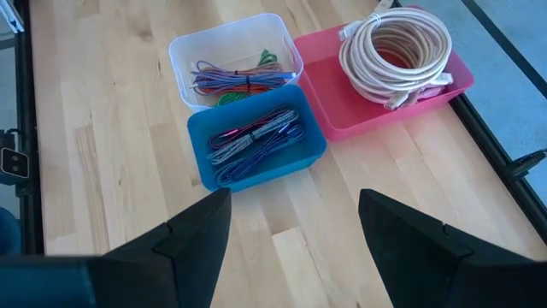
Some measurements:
Is the blue bin located at (223, 118) inside 59 centimetres of the manipulator's finger tips? (Y/N)
Answer: Y
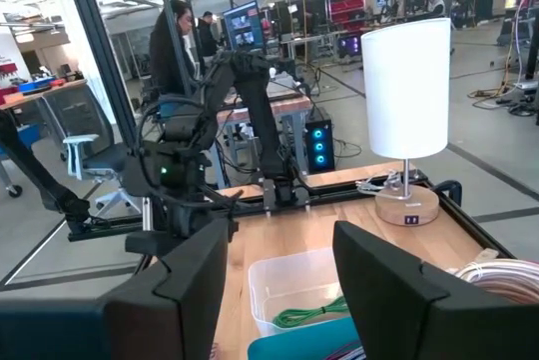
Is the teal bin located at (306, 344) inside 94 centimetres of the manipulator's finger tips? (Y/N)
Answer: Y
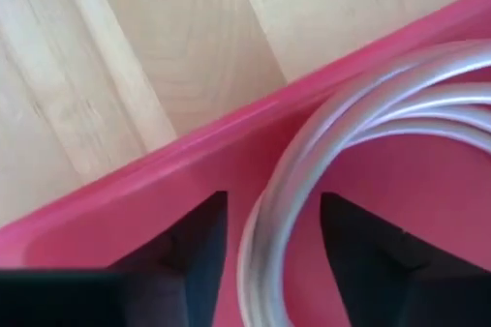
Is the pink tray located at (424, 180) inside 12 centimetres of the manipulator's finger tips? (Y/N)
Answer: Y
